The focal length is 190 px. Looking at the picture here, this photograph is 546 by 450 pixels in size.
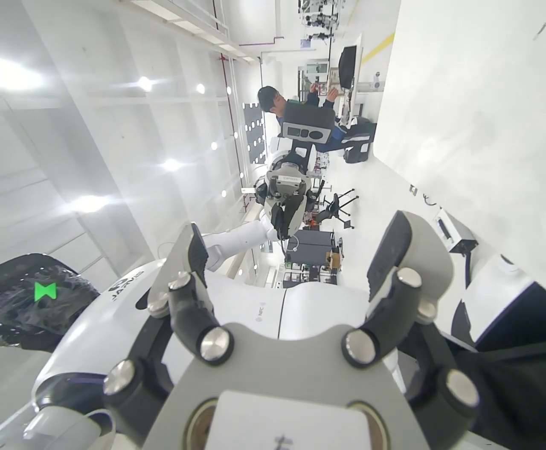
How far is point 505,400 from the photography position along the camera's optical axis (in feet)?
1.294

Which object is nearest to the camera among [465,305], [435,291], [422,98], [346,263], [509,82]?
[435,291]

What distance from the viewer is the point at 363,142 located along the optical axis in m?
2.806

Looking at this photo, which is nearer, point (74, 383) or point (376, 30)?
point (74, 383)

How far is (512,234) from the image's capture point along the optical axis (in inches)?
7.96

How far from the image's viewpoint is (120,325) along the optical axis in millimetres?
328

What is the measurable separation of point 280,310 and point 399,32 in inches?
29.54

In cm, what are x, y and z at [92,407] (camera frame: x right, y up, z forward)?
(-30.6, -30.6, 29.1)

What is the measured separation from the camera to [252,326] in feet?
1.123

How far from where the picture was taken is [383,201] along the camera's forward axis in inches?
89.97

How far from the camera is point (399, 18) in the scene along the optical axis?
19.82 inches

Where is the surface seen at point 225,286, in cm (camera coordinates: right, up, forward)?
(-14.4, -17.0, 42.4)

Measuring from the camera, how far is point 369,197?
280.5 cm

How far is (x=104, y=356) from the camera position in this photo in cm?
30.4

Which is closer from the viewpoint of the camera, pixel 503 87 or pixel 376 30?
pixel 503 87

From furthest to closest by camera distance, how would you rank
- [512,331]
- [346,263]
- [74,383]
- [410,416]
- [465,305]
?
[346,263] → [465,305] → [512,331] → [74,383] → [410,416]

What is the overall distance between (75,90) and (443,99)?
5058mm

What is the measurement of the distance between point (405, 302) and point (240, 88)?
25.239 feet

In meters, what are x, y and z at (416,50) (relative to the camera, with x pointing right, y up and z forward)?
(0.278, 0.350, 0.415)

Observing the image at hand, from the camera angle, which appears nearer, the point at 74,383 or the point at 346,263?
the point at 74,383

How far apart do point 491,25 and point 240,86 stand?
7481mm

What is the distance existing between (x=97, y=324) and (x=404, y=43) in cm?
88.5

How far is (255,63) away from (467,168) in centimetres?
742.1
